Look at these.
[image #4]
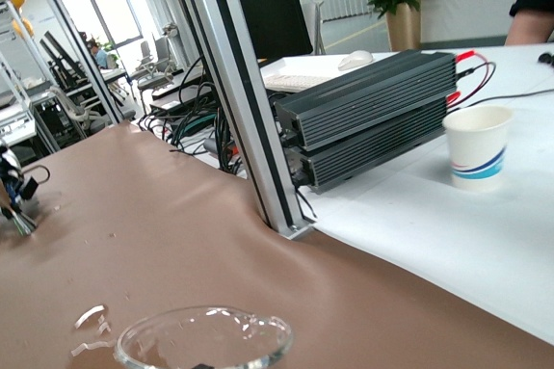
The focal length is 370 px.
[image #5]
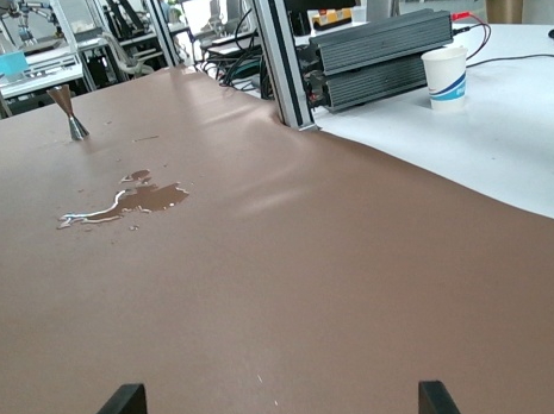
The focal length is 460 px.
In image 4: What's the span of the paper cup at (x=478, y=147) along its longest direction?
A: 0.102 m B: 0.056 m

A

